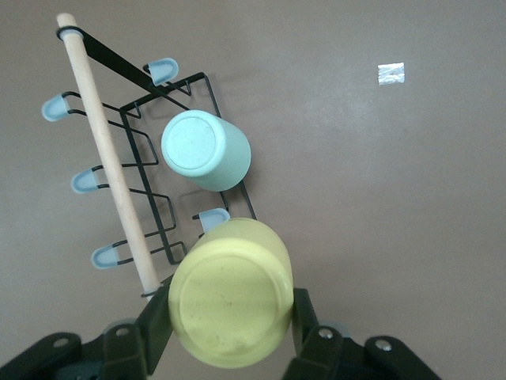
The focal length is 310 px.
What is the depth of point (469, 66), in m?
0.350
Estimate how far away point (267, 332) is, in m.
0.134
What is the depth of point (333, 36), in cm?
37.5
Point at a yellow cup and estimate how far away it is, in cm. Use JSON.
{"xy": [230, 302], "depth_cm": 13.5}
